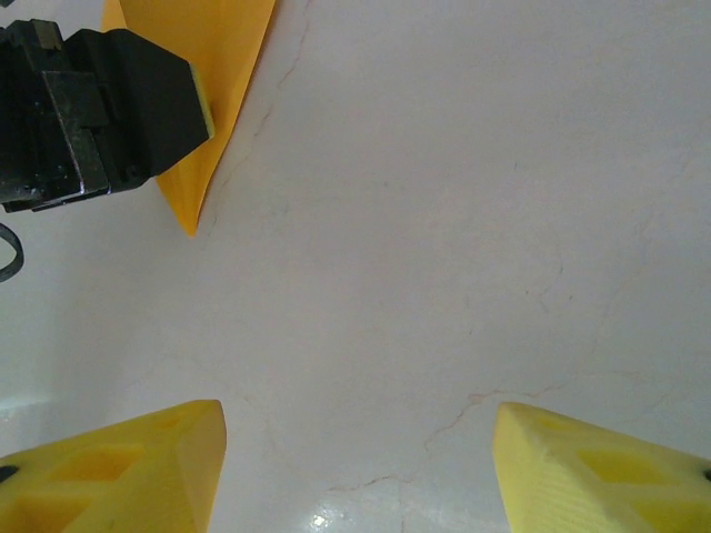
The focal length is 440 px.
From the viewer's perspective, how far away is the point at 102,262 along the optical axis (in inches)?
12.02

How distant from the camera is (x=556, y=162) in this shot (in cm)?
14.7

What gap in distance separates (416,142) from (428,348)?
8.2 cm

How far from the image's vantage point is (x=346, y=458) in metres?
0.190

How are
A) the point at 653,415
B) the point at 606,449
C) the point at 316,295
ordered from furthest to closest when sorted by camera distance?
1. the point at 316,295
2. the point at 653,415
3. the point at 606,449

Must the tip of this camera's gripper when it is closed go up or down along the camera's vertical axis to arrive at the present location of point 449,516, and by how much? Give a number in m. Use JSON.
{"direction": "down", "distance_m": 0.061}

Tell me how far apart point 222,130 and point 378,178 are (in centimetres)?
10.3

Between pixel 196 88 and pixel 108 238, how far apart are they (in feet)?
0.490

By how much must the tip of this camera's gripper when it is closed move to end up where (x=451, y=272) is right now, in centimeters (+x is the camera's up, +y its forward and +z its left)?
(3.1, 7.2, -3.6)

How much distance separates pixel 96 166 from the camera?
0.163 meters

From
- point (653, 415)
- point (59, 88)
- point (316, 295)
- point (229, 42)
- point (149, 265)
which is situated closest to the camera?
point (653, 415)

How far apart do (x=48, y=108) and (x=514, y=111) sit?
0.549ft

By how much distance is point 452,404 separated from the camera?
0.540 feet

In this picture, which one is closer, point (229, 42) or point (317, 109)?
point (317, 109)

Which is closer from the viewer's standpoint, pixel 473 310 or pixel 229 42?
pixel 473 310

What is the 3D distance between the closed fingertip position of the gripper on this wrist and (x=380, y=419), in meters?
0.093

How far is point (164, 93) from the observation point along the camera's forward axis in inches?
7.58

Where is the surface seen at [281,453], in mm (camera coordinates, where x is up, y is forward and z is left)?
(-90, 210, 35)

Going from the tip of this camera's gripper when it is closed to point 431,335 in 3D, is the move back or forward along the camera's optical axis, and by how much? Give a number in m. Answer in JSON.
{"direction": "forward", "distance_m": 0.076}

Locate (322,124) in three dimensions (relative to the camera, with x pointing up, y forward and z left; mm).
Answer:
(66, 202, 14)

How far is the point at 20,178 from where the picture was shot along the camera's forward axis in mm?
165

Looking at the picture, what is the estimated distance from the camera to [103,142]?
6.77 inches

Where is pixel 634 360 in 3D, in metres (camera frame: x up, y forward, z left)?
(-0.029, 0.133, -0.087)

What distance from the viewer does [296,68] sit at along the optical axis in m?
0.212

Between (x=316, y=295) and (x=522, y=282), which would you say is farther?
(x=316, y=295)

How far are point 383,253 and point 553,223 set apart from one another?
0.066 m
